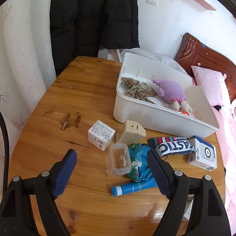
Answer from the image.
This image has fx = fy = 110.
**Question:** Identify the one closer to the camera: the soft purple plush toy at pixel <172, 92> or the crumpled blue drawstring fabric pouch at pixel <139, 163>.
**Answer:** the crumpled blue drawstring fabric pouch

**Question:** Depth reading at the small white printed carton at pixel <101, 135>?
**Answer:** About 18.7 centimetres from the camera.

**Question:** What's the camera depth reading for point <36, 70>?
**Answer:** Roughly 21.3 centimetres from the viewpoint.

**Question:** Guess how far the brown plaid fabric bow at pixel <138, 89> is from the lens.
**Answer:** 30.1 centimetres from the camera.

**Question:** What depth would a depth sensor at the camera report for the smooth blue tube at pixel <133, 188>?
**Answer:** Roughly 16.5 centimetres.

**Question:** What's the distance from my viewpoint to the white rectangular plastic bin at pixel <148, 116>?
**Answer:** Roughly 22.0 centimetres.

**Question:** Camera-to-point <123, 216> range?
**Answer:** Point <123, 216> sits about 14.2 centimetres away.

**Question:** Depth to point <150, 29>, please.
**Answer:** 67.8 centimetres or so.

